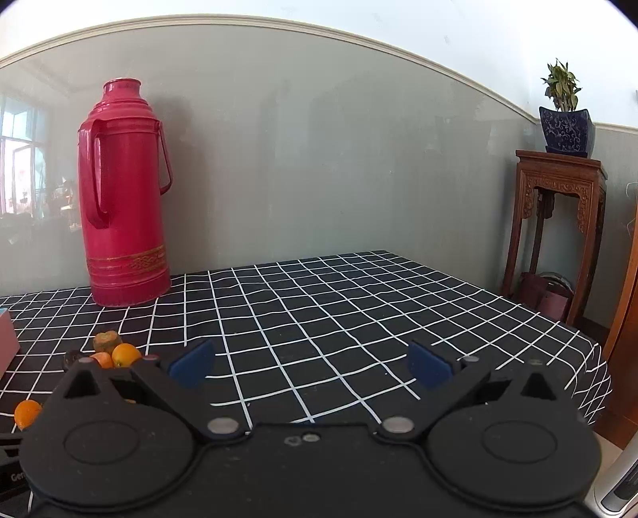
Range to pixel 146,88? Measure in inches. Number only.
16.4

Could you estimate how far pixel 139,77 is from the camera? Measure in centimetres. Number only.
40.3

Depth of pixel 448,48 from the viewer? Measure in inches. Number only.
25.6

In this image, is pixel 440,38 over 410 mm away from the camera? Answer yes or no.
yes

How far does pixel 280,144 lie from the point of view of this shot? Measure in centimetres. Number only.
55.3

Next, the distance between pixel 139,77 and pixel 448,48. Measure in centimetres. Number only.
85.6

